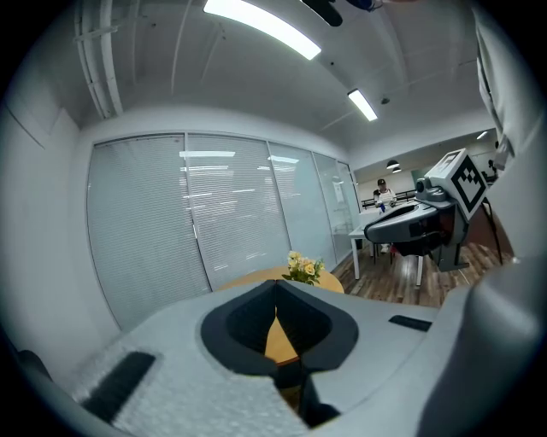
Can you see whether the table @ (252, 277) or the surface at (279, 133) is farther from the camera?
The surface at (279, 133), by depth.
I'd like to know the distance between the surface at (229, 122) and the table @ (252, 277).
Roughly 183.8 cm.
How far away from the viewer does the surface at (223, 202) sit?
Looks like 126.5 cm.
